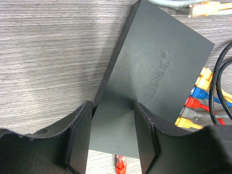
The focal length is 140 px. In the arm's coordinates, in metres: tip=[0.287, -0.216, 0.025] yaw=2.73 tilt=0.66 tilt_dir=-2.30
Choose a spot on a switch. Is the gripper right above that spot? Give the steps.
Switch: at (156, 61)
Spot straight below the gripper: (113, 105)
Gap right in the image ≈ 0.044 m
Gap up in the image ≈ 0.045 m
Image right, in the arm's axes = (cos(yaw), sin(yaw)) = (cos(2.73), sin(2.73)) = (-0.916, 0.400)
Image up, in the arm's axes = (-sin(yaw), cos(yaw)) = (-0.400, -0.916)
Move = gap right · image right + gap up · image up = 0.044 · (-0.916, 0.400) + 0.045 · (-0.400, -0.916) = (-0.058, -0.024) m
New position = tip + move = (0.287, -0.216) + (-0.058, -0.024) = (0.229, -0.240) m
Length of the move = √((-0.058)² + (-0.024)²) = 0.063 m
Lined up (within 0.02 m)? 0.063 ≥ 0.02, so no
